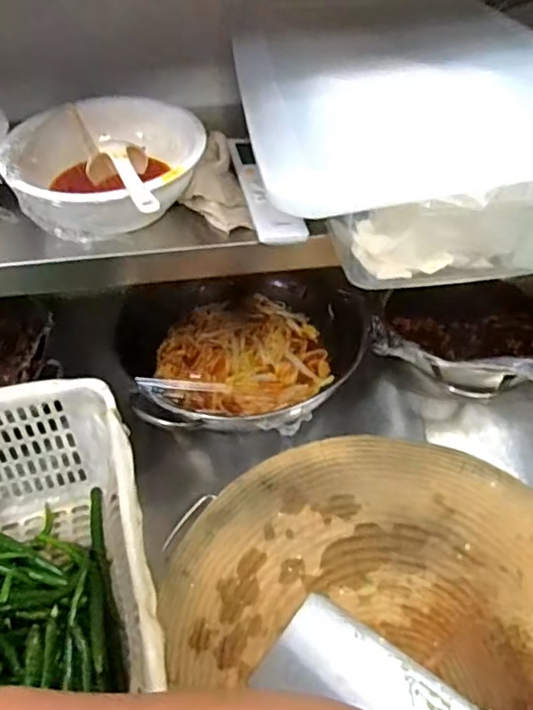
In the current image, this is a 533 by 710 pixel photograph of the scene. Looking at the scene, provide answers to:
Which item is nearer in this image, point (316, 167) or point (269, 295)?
point (316, 167)

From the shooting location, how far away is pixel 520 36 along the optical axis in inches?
22.79

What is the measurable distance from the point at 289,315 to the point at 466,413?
306mm

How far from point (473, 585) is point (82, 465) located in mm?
463

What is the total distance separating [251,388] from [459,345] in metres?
0.310

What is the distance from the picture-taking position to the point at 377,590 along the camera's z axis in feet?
1.941

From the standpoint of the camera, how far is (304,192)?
17.89 inches

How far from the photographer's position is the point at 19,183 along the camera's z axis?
21.35 inches

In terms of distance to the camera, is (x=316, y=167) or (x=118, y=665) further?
(x=118, y=665)

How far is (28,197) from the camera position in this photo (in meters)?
0.548

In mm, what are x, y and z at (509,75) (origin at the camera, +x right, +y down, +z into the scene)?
(209, -240, 522)

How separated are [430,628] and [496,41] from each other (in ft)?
1.837

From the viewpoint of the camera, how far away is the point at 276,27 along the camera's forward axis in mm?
644

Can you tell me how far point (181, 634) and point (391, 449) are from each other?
11.99 inches

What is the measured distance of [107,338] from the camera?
0.843 m

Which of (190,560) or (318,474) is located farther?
(318,474)

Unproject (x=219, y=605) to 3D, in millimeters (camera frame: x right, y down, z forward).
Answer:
(-47, 249, 586)

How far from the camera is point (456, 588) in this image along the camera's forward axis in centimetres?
59.2

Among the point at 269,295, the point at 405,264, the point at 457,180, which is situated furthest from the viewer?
the point at 269,295

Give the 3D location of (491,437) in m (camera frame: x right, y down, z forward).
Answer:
(0.301, 0.112, 0.803)

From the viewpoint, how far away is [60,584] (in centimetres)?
63.4

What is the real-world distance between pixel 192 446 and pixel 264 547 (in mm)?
290

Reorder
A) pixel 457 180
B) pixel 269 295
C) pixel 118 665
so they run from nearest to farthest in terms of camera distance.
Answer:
pixel 457 180
pixel 118 665
pixel 269 295
